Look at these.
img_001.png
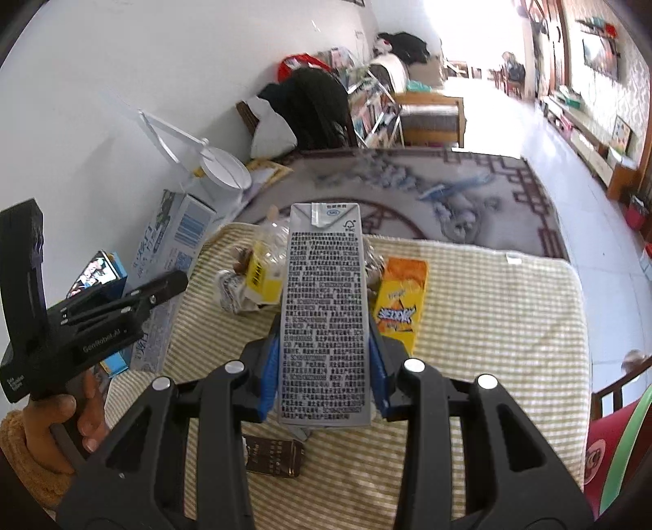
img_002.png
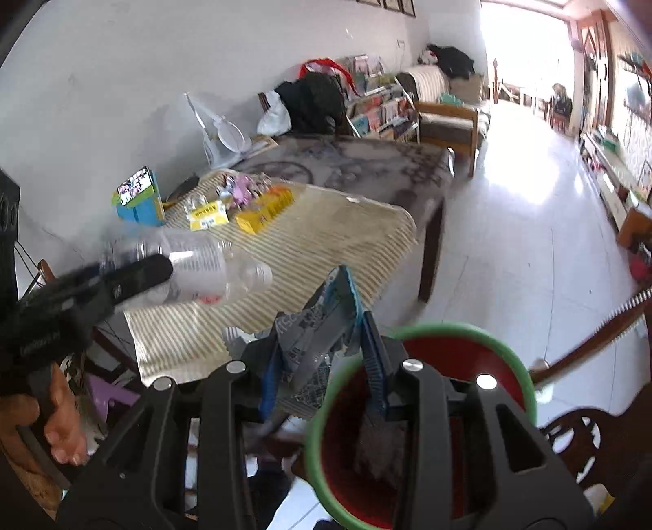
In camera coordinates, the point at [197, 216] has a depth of 0.574 metres.
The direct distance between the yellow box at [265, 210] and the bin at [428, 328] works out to 0.404 metres.
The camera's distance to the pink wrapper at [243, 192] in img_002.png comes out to 0.560 metres.
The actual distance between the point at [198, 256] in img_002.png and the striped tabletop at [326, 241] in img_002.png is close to 0.332 metres.
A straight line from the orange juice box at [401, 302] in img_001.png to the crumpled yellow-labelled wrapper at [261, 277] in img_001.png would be 0.183 metres long.
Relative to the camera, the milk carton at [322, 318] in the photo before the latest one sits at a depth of 0.103 metres.
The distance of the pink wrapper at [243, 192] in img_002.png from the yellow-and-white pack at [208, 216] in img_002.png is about 0.110 metres.
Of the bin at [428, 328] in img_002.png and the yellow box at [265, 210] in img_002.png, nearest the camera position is the bin.
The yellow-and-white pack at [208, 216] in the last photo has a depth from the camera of 0.572 metres.
